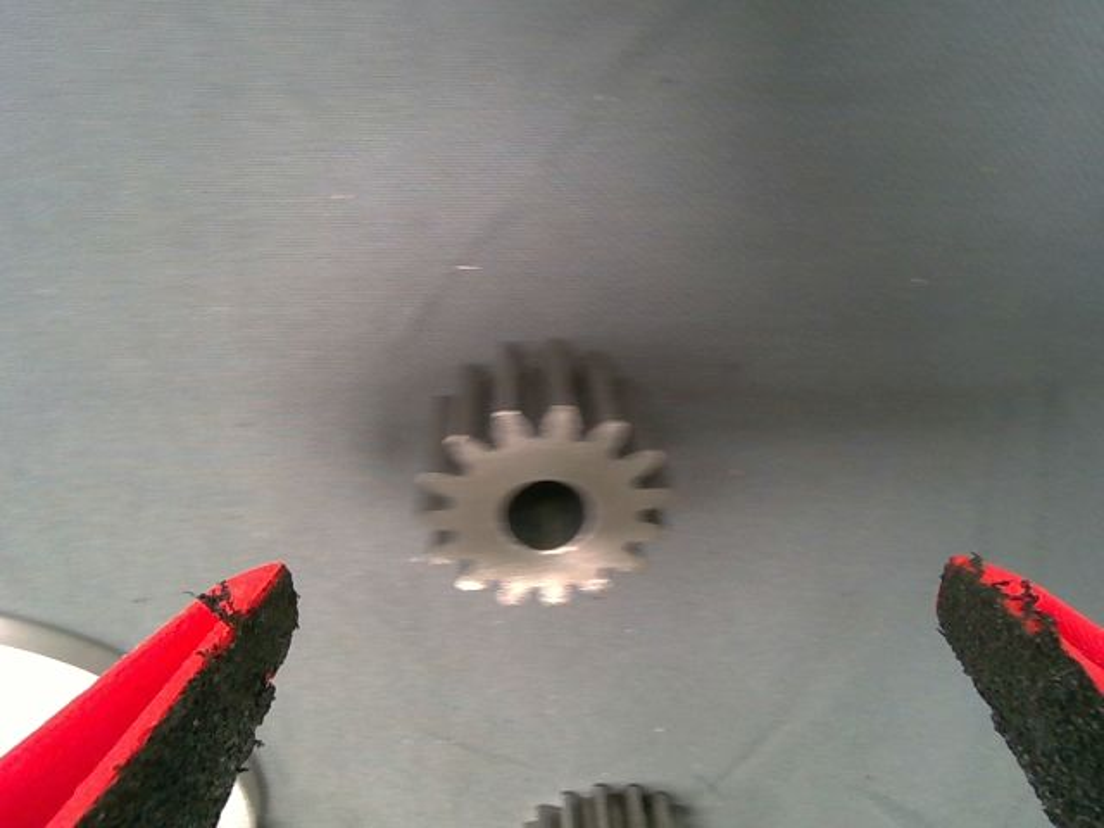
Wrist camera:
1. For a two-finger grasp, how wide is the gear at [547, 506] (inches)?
1.5 inches
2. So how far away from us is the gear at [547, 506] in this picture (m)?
0.116 metres
